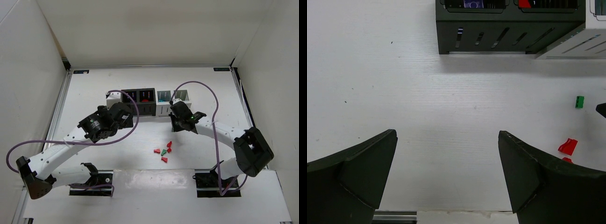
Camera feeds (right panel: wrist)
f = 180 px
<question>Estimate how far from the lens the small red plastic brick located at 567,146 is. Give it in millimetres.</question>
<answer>351 mm from the camera.</answer>
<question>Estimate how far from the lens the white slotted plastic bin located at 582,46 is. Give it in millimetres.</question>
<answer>298 mm from the camera.</answer>
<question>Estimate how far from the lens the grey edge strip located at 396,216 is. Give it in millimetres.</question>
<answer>349 mm from the camera.</answer>
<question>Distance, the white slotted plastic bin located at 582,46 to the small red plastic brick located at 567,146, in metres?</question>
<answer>0.181 m</answer>
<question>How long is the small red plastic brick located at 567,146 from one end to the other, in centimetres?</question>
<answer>Roughly 3.3 cm at its longest.</answer>
